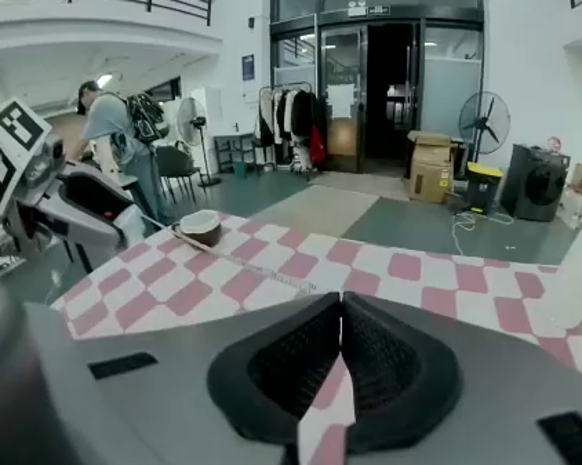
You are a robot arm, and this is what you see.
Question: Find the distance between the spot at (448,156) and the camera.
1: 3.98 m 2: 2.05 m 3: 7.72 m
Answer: 2

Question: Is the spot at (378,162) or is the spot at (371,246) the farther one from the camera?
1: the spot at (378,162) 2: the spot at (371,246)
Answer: 1

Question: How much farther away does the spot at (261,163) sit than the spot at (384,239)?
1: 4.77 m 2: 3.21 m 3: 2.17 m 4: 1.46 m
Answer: 3

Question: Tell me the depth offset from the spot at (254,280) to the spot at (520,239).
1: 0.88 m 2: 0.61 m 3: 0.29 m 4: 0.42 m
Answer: 1

